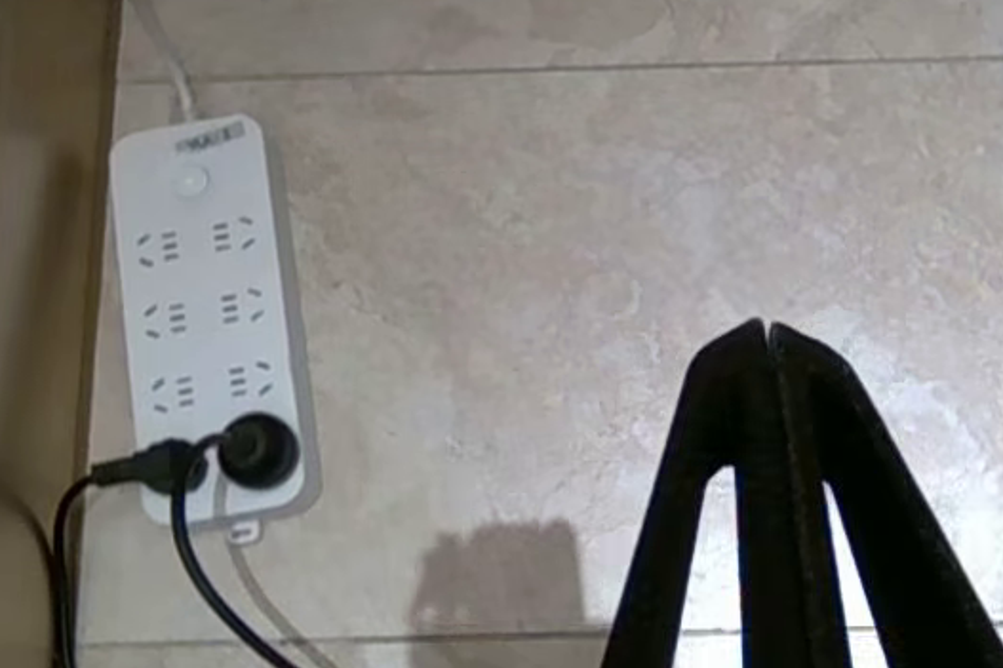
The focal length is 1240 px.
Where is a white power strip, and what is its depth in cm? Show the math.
Pixel: (208, 271)
Edge pixels: (188, 123), (234, 520)
Size in pixels = √((234 − 188)² + (520 − 123)²) = 400 px
Real size ≈ 22.6 cm
Distance = focal length × real size ÷ size in pixels = 1240 × 22.6 ÷ 400 = 70.1 cm
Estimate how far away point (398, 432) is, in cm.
69.4
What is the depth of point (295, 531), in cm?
68.4
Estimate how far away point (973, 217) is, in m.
0.717
